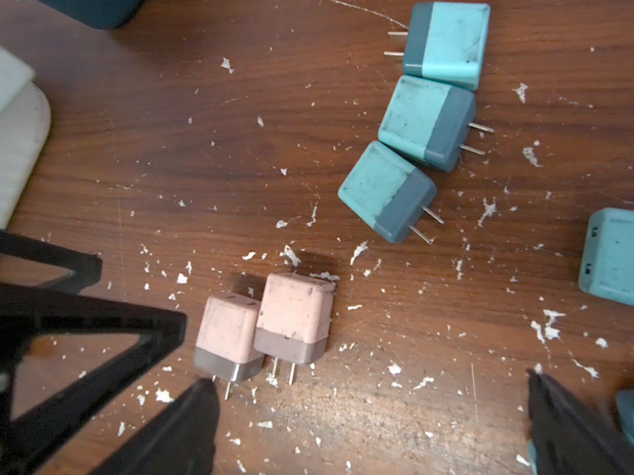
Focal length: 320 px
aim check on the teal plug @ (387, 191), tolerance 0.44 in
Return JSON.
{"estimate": false}
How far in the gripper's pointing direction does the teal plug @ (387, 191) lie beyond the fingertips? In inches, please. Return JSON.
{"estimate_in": 4.3}
